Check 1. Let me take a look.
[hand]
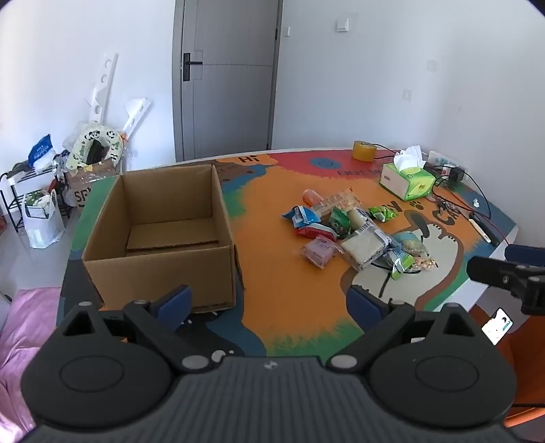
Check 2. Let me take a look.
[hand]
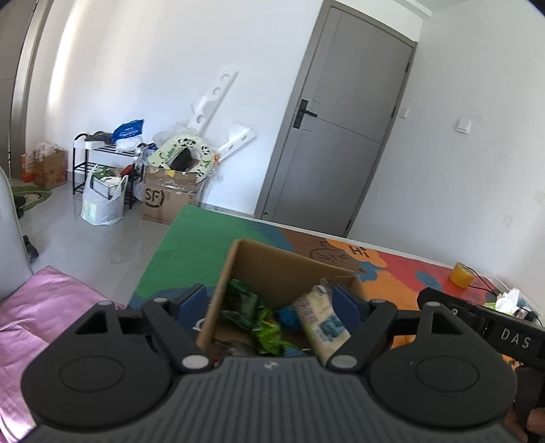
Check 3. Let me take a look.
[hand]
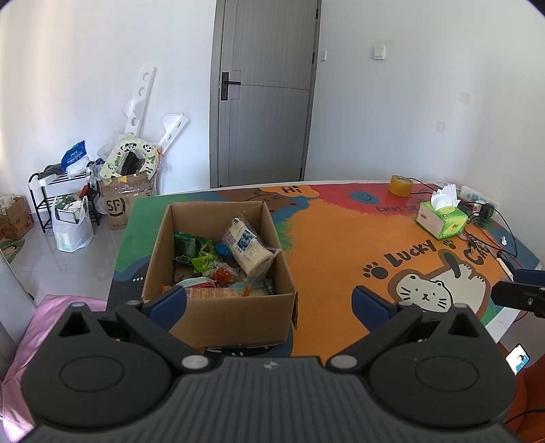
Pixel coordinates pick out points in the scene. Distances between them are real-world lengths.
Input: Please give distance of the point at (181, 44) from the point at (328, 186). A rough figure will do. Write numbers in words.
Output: one thousand six hundred one millimetres
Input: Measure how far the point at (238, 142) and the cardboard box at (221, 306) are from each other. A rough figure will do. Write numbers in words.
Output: one thousand nine hundred twenty-one millimetres
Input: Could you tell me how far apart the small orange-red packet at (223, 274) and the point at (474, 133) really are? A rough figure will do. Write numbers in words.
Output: one thousand seventy-five millimetres
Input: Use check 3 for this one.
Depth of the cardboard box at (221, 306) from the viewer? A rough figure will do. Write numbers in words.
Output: two hundred twenty-five millimetres
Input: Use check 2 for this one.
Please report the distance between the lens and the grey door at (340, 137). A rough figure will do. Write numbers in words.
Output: one thousand eight hundred twenty-five millimetres
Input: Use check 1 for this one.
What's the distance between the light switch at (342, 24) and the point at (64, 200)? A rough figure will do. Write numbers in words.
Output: two thousand three hundred twelve millimetres
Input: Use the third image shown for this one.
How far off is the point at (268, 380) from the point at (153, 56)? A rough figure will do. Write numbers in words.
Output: two thousand thirty-one millimetres
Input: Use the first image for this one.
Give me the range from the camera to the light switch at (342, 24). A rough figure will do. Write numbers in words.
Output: one thousand eighty millimetres
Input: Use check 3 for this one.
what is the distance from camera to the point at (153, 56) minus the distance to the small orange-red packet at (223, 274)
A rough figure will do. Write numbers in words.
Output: one thousand seventy-two millimetres
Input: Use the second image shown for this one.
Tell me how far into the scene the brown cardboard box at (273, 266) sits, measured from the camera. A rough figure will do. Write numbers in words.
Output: two hundred ninety-two millimetres
